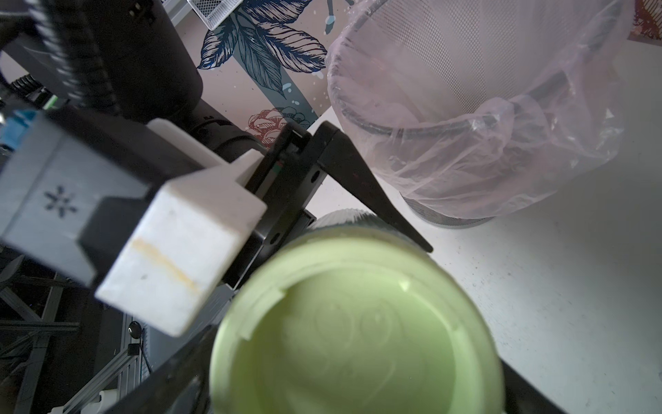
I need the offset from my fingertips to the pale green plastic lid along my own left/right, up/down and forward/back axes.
0.6 centimeters right; 2.5 centimeters up; 1.5 centimeters back
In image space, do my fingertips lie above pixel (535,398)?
yes
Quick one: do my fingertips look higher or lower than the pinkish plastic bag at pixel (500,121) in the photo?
lower
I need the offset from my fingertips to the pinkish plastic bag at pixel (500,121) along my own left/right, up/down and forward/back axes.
11.4 centimeters right; 6.4 centimeters up; 10.5 centimeters forward
